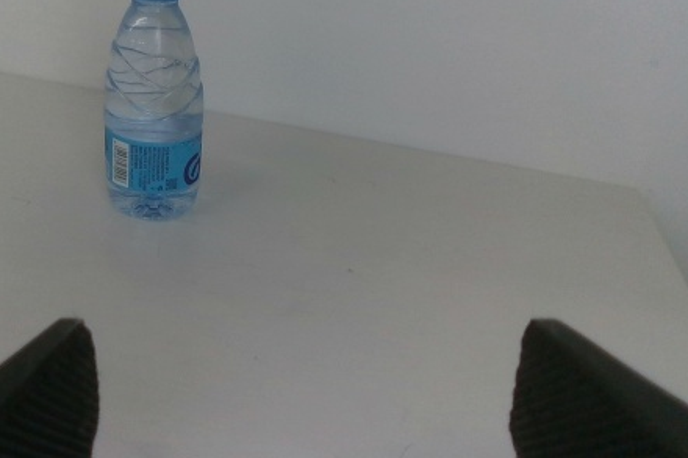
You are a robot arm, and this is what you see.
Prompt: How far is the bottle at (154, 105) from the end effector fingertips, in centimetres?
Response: 34.2 centimeters

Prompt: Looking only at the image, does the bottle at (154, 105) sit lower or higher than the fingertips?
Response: higher

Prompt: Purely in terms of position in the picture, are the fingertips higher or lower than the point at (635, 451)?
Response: higher

